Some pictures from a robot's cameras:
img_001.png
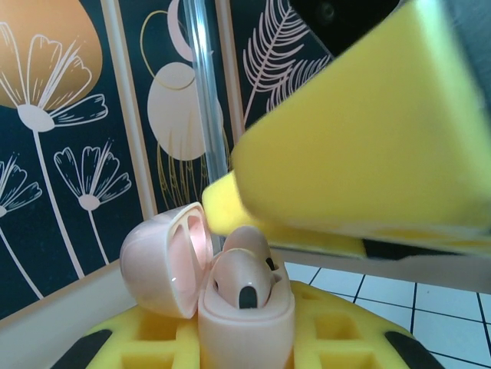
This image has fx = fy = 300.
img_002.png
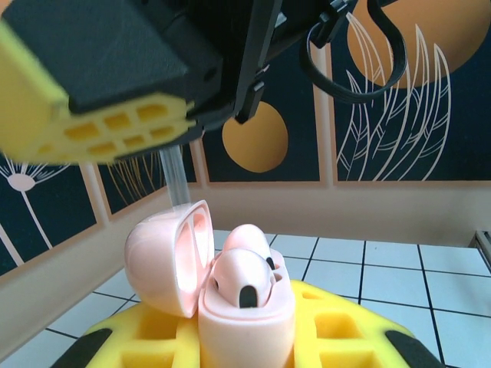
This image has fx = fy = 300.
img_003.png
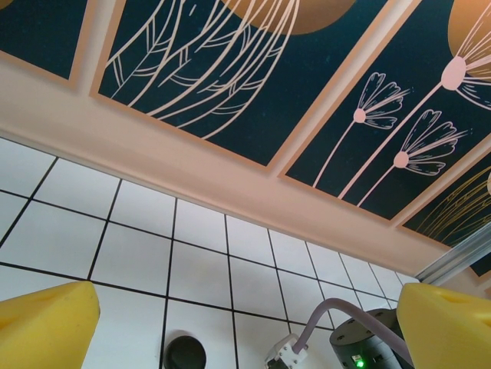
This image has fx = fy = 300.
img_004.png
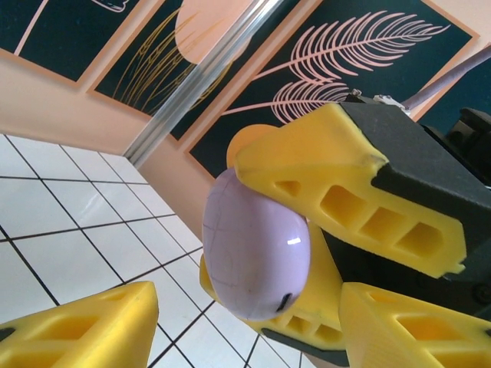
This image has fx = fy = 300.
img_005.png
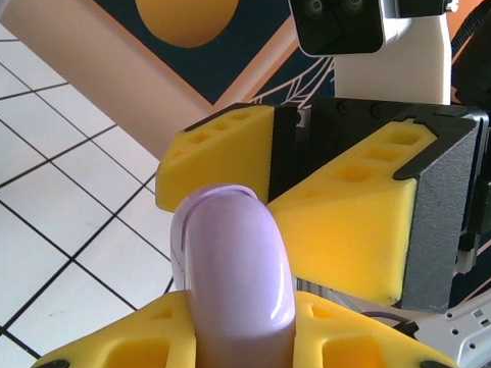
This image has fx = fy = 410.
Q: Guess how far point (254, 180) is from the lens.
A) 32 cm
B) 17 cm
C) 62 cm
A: B
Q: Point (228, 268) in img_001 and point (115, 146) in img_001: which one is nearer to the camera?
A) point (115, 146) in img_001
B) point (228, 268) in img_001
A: B
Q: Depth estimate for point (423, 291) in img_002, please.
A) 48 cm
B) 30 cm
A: A
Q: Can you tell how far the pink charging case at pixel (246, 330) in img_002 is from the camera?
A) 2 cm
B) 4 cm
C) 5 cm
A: C
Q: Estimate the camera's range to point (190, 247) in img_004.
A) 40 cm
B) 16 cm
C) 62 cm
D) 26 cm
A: C
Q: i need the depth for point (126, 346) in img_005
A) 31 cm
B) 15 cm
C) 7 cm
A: C
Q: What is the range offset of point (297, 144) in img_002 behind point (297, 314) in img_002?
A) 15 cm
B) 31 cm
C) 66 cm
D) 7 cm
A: C
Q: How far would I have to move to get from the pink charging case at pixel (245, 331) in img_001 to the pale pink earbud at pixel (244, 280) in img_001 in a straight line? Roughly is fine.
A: 1 cm
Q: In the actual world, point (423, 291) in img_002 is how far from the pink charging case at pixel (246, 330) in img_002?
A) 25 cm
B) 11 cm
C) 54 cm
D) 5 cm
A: C
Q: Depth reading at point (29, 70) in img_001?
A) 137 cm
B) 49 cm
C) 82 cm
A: B
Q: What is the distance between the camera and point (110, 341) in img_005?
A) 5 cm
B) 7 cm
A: B
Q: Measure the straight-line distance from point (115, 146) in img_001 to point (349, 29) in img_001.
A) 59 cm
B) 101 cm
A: A
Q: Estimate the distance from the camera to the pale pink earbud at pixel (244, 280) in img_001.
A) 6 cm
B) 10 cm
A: A
